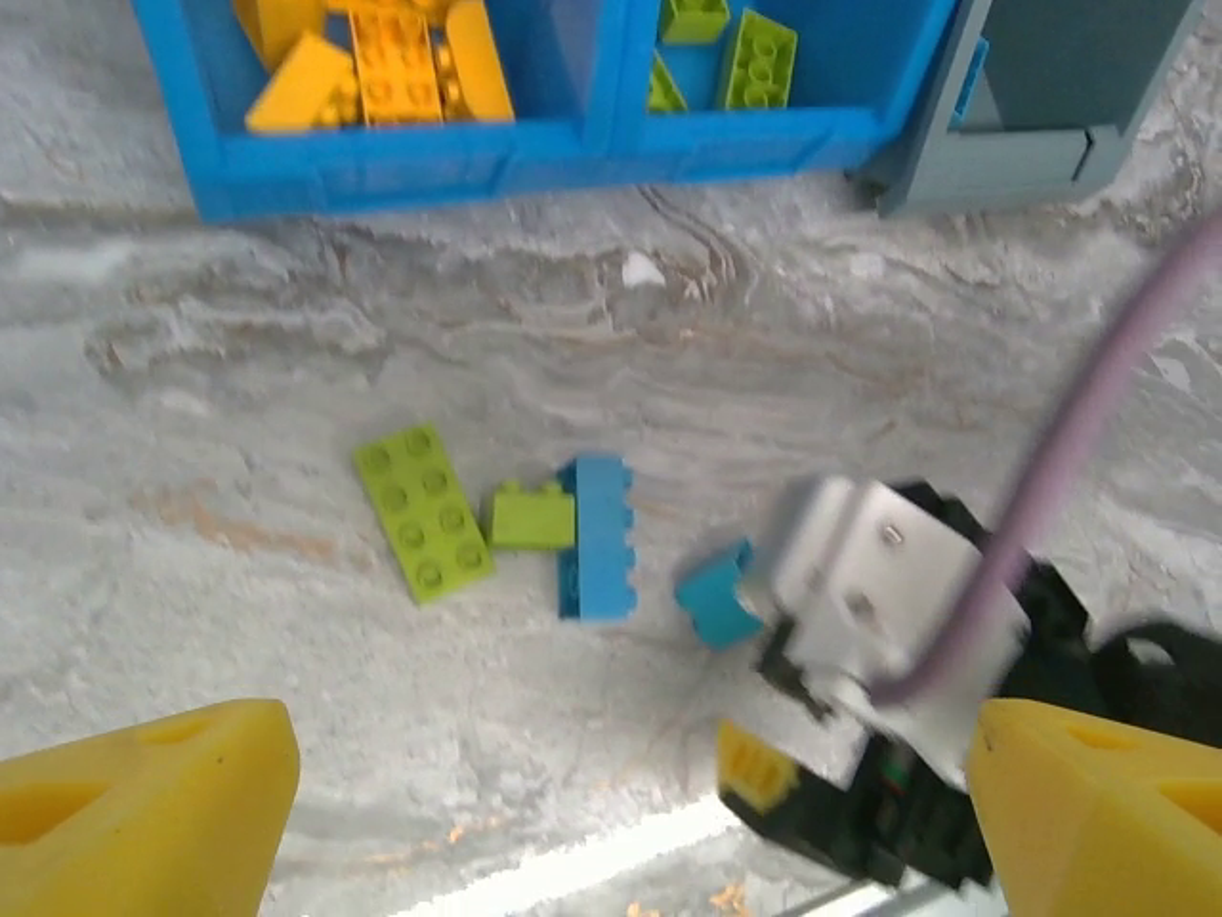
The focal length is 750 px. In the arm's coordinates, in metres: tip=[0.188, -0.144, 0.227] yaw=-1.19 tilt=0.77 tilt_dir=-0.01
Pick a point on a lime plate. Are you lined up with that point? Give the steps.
Lime plate: pixel (424, 509)
Spot straight below the gripper: (439, 683)
Offset right in the image ~ -0.012 m
Offset up in the image ~ 0.064 m
Image right, in the arm's axes = (cos(yaw), sin(yaw)) = (cos(-1.19), sin(-1.19)) = (0.372, -0.928)
Image up, in the arm's axes = (-sin(yaw), cos(yaw)) = (0.928, 0.372)
Move = offset right * image right + offset up * image up = -0.012 * (0.372, -0.928) + 0.064 * (0.928, 0.372) = (0.055, 0.035) m
New position = tip + move = (0.188, -0.144) + (0.055, 0.035) = (0.243, -0.109) m
Length of the move = sqrt(0.055**2 + 0.035**2) = 0.065 m
Lined up (within 0.02 m)? 0.065 >= 0.02, so no
